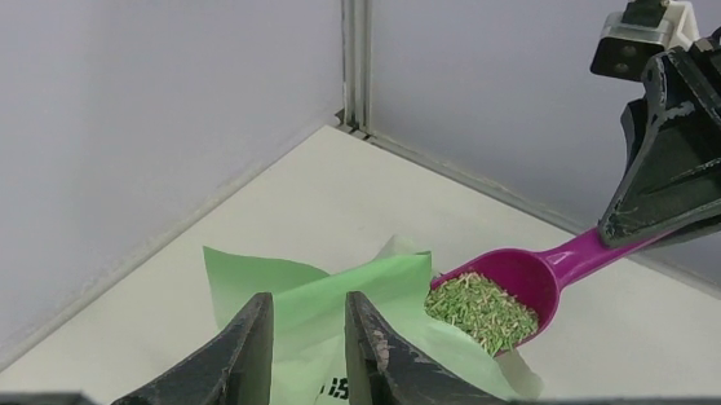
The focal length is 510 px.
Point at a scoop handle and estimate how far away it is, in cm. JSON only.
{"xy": [582, 256], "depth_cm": 29.2}
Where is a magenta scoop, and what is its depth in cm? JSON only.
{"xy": [535, 277], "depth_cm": 30.1}
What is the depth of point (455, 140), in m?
0.771
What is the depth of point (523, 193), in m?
0.743
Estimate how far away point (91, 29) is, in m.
0.472
